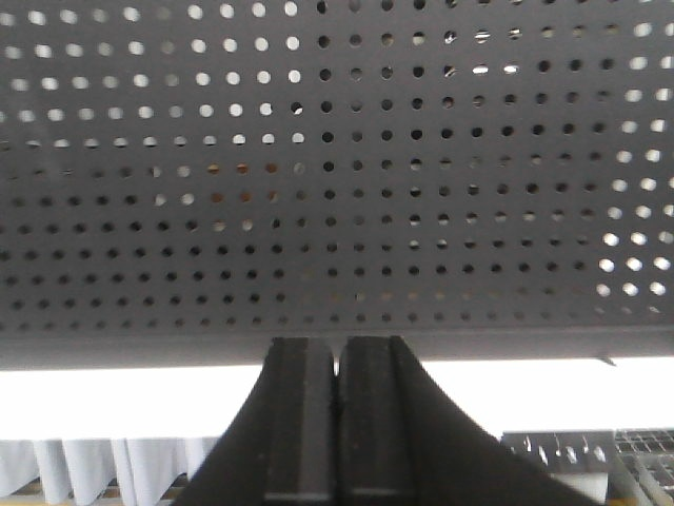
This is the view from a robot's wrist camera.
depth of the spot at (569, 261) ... 31 cm
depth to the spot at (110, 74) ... 28 cm
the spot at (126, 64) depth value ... 28 cm
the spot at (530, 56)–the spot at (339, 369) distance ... 23 cm
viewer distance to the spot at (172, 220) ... 31 cm
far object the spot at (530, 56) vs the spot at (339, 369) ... the spot at (530, 56)
